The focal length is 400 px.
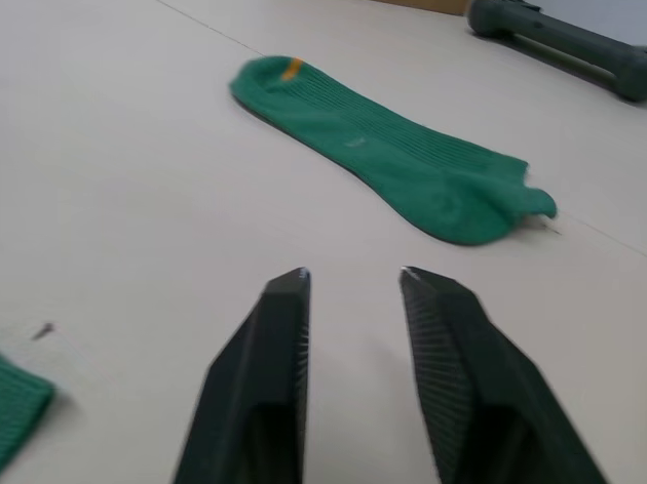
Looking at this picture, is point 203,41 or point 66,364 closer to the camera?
point 66,364

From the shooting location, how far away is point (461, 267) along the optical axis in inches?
7.52

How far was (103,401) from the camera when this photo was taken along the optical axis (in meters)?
0.118

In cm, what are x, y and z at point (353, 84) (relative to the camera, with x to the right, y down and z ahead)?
(2.4, -12.7, 32.3)

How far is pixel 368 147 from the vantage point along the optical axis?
0.244 metres

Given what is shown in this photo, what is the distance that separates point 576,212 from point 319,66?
226 mm

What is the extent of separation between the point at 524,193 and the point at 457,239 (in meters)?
0.047

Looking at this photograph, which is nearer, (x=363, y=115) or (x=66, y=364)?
(x=66, y=364)

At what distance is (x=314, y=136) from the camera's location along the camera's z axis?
0.246 meters

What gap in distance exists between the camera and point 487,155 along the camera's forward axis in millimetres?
252

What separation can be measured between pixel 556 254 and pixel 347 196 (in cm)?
11.4

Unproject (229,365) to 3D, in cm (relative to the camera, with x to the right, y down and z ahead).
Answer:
(-1.6, 2.1, 6.8)

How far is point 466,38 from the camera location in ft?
1.616

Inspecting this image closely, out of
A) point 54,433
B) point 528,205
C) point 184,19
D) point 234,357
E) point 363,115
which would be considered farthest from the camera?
point 184,19

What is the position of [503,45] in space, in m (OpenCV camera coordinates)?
(0.228, -0.249, 0.503)

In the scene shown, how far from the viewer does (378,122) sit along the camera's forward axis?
0.272m

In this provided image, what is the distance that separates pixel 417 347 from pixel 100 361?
100 millimetres

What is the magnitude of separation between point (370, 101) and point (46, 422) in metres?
0.257

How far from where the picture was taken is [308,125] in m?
0.251

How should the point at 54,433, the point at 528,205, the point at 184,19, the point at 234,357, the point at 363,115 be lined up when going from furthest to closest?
the point at 184,19, the point at 363,115, the point at 528,205, the point at 54,433, the point at 234,357

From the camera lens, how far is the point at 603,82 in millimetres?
459

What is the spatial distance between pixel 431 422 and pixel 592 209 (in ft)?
0.766

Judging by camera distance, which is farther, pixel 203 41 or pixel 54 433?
pixel 203 41
